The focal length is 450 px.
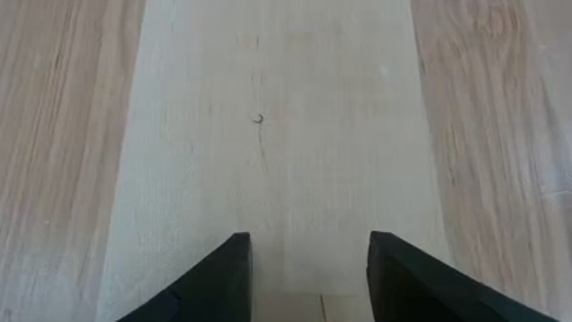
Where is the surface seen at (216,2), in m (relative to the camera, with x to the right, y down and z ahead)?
(-0.023, -0.052, 0.147)

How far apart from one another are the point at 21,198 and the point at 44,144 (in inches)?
0.62

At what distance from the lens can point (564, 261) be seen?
0.447 ft

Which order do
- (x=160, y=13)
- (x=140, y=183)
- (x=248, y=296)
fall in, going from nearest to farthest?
(x=248, y=296), (x=140, y=183), (x=160, y=13)

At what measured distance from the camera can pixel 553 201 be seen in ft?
0.47

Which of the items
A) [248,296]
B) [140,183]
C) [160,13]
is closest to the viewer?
[248,296]

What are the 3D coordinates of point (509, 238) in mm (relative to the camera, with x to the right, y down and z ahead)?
(67, 23, 136)

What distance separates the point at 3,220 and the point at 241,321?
0.226ft

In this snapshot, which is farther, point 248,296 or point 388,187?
point 388,187

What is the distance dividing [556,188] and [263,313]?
102 millimetres

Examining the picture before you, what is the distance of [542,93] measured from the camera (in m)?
0.16

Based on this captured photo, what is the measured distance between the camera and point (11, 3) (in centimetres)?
13.1

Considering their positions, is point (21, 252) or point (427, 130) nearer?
point (21, 252)

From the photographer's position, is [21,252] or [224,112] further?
[224,112]

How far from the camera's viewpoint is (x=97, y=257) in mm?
112

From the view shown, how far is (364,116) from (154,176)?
0.07 meters

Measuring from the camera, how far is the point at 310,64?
0.15 meters

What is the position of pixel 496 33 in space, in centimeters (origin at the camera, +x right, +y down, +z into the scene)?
(7.7, -4.6, 16.6)

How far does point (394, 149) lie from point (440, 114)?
0.073 ft

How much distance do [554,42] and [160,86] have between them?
0.471 feet

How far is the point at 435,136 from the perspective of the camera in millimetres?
145

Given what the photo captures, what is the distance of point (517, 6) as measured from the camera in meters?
0.17

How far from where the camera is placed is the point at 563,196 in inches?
5.69
